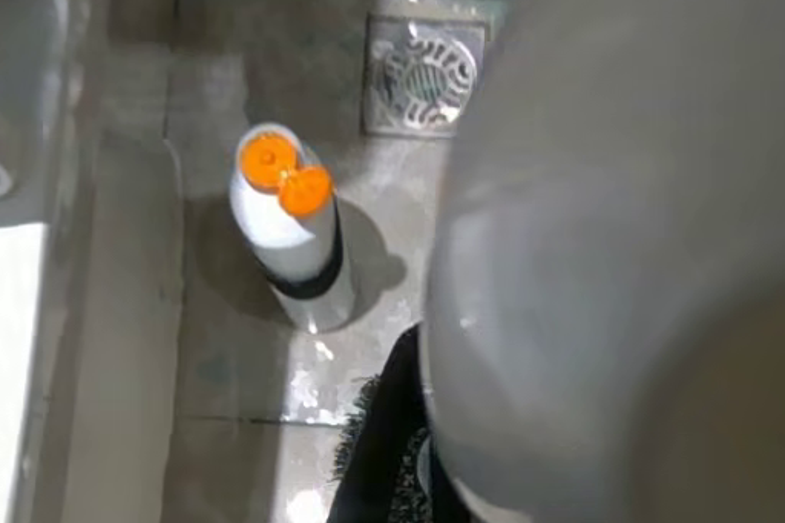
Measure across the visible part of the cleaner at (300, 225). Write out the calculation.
True span ≈ 5.2 cm
Edge pixels: (246, 238), (337, 217)
Span in the image = √((337 − 246)² + (238 − 217)²) = 93 px
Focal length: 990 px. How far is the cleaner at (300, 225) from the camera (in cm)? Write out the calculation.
Distance from the camera = focal length × true span / span in the image = 990 × 5.2 / 93 = 55.4 cm
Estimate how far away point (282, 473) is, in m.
0.775
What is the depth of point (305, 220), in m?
0.536
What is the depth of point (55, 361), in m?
0.382
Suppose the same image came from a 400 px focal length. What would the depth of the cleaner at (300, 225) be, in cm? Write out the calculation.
Distance from the camera = focal length × true span / span in the image = 400 × 5.2 / 93 = 22.4 cm
